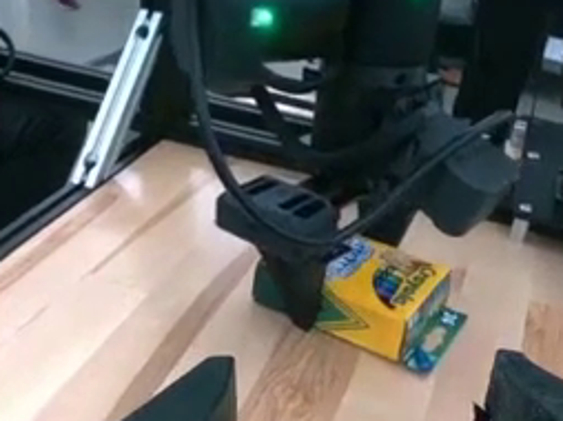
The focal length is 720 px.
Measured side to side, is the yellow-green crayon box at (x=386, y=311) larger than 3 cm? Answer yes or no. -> Yes
